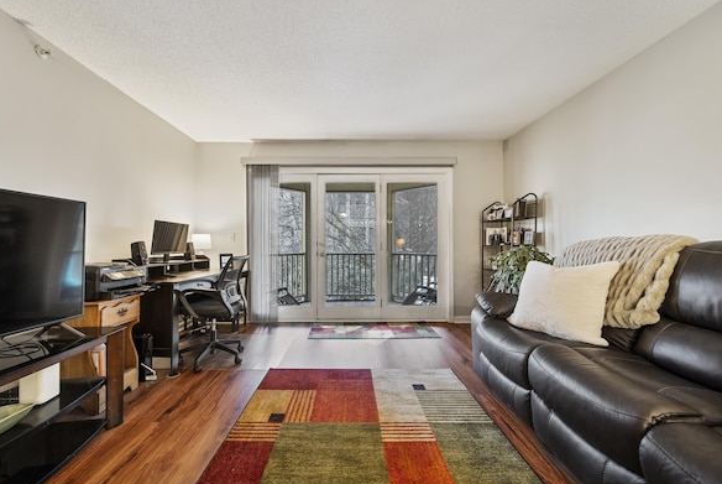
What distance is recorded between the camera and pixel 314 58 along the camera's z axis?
2.26 meters

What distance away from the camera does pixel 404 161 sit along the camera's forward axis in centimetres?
408

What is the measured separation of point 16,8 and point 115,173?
3.99ft

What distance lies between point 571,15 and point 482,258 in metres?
2.78

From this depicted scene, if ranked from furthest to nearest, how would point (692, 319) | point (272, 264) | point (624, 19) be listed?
point (272, 264) > point (624, 19) > point (692, 319)

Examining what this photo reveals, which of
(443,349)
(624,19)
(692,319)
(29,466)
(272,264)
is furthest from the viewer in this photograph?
(272,264)

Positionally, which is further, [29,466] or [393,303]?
[393,303]

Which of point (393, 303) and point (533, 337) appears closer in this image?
point (533, 337)

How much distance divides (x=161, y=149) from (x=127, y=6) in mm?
1871

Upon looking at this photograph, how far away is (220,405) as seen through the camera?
6.70ft

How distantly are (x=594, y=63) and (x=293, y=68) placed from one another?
7.26 feet

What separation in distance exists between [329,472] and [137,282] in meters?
1.90

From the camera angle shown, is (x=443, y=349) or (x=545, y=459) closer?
(x=545, y=459)

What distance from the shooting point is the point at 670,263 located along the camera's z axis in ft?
5.66

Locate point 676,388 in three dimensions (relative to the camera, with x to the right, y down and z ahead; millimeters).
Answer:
(1228, 569, 1311)

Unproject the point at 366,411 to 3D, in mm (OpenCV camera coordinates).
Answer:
(30, 1033, 1975)

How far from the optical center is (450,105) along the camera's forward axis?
10.2 feet

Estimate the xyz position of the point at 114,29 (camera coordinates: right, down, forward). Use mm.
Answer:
(-1514, -1303, 1908)

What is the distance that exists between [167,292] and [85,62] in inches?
71.6

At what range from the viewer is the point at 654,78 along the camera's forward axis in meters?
2.22

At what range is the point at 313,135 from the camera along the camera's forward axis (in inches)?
152

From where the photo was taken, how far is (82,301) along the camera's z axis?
179cm

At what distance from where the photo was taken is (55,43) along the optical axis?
6.79 feet
